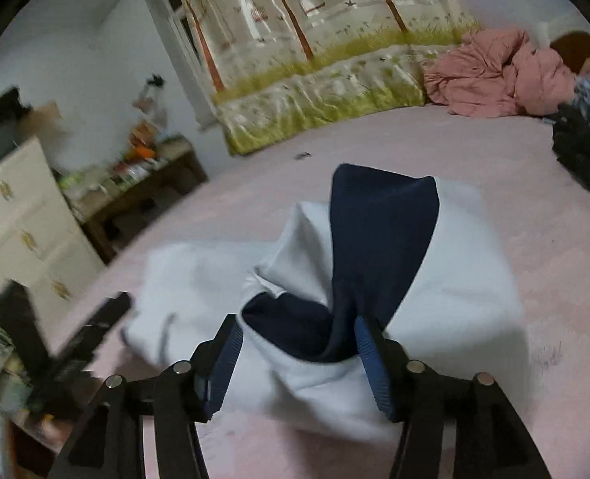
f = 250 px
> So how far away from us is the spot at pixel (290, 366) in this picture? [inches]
Approximately 5.2 in
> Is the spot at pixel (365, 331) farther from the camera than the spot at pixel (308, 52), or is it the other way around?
The spot at pixel (308, 52)
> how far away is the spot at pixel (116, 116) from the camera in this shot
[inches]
Approximately 48.4 in
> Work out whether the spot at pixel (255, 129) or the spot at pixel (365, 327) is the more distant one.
The spot at pixel (255, 129)
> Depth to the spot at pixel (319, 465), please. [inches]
Approximately 4.0 in
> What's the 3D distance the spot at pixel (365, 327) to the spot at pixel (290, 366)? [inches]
Approximately 2.4 in
